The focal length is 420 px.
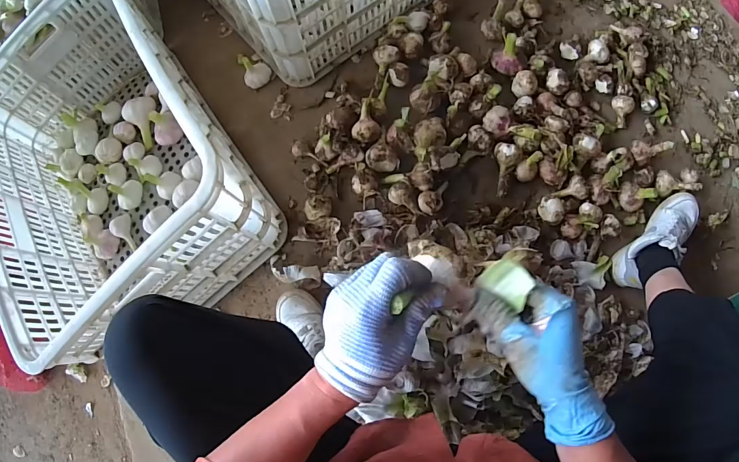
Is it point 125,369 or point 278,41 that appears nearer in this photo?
point 125,369

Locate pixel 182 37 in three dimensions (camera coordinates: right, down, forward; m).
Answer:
(-0.483, -0.488, 0.912)

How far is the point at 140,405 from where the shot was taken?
0.35 m

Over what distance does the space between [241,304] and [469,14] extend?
79.5cm

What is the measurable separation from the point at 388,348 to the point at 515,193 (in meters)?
0.56

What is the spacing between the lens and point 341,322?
0.32 metres

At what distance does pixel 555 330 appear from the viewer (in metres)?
0.30

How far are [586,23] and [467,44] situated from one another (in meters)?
0.34

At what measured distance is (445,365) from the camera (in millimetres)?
635

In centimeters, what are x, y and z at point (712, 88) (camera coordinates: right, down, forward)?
(90.8, -39.9, 79.9)

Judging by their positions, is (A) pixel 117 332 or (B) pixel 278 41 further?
(B) pixel 278 41

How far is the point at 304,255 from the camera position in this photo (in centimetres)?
78.2

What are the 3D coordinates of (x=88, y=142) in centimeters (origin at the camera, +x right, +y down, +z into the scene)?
(-64.3, -20.3, 78.5)

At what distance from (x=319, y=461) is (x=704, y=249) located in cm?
89.2

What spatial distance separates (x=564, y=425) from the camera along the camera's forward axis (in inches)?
11.67

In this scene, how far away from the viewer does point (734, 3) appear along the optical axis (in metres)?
0.81

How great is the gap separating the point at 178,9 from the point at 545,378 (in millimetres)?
1146

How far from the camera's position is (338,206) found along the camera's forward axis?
803 millimetres

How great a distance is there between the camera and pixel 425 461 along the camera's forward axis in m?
0.38

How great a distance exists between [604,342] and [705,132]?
605 mm
